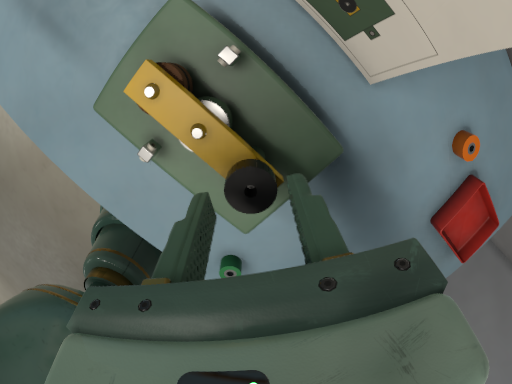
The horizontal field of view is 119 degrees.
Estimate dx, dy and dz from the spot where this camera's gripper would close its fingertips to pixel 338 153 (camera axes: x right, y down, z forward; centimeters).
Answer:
(7.6, -3.7, 5.6)

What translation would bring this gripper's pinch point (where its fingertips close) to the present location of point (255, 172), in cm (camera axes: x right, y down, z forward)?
(0.3, -1.5, -0.2)

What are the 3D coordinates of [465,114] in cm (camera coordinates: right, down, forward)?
(29.6, -11.0, 25.0)

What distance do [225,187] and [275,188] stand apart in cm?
3.2

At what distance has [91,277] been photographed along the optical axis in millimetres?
413

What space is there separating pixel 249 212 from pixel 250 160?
3.5 cm

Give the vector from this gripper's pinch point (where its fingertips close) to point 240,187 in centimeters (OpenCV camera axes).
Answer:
(-0.6, -0.6, 0.3)

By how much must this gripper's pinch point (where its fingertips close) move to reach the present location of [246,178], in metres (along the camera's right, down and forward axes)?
(-0.002, -0.012, 0.000)

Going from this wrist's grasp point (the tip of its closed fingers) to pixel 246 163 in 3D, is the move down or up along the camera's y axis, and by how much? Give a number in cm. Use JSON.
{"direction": "up", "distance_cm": 2.1}

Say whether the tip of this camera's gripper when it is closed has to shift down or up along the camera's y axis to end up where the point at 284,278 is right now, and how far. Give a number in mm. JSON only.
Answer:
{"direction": "down", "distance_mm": 19}

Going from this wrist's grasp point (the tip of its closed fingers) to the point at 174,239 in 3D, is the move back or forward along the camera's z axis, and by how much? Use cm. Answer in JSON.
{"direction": "back", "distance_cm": 4.3}

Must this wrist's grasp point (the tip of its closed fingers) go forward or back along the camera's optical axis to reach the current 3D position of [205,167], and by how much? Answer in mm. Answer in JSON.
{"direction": "forward", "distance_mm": 61}

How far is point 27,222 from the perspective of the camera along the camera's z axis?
4.313 feet

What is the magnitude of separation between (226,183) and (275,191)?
3.1 centimetres

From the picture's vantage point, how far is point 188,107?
15.2 centimetres

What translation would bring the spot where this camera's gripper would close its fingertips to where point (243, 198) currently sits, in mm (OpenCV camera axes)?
(-4, 1, 7)

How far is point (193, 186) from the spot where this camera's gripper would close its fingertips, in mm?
88

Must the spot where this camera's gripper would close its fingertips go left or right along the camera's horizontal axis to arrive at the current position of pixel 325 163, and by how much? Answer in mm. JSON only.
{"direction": "right", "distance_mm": 65}

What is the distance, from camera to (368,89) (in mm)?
244

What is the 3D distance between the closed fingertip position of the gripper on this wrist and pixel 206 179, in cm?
7.9
